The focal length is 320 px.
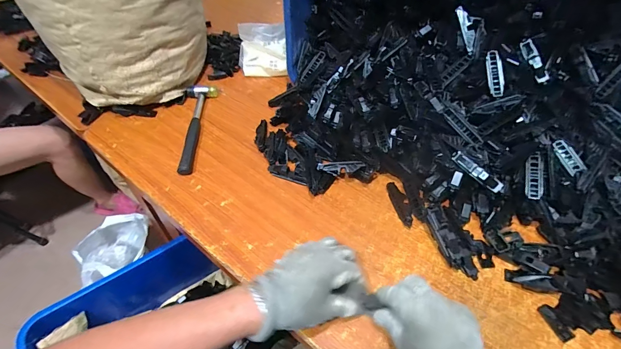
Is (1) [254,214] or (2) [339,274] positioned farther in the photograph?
(1) [254,214]

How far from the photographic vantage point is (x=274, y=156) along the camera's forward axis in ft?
1.830

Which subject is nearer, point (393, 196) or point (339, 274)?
point (339, 274)

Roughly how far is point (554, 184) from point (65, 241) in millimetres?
1392

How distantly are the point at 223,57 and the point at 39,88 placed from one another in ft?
1.359

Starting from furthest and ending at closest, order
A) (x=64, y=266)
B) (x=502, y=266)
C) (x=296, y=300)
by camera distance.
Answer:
1. (x=64, y=266)
2. (x=502, y=266)
3. (x=296, y=300)

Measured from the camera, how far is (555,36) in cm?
52.5

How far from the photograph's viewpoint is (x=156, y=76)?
619mm

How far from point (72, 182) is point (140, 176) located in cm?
67.9

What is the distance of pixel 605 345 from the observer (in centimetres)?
37.4

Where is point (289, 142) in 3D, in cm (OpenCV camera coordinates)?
(-3.9, -5.9, 59.6)

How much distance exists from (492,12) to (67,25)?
2.369 ft

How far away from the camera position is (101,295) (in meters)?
0.746

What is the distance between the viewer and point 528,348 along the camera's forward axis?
37.1 cm

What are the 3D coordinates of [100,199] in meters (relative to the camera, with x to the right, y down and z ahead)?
(-0.767, 0.092, 1.184)

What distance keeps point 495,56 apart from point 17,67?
1071 mm

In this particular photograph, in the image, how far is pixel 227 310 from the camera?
32.0cm

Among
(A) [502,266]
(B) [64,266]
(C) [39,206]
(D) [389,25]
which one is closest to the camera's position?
(A) [502,266]

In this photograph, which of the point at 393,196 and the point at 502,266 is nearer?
the point at 502,266

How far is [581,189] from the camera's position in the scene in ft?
1.454

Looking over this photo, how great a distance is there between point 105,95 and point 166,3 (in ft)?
0.690

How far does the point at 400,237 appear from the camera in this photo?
470 millimetres

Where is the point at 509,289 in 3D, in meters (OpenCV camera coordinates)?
(0.258, 0.148, 0.420)
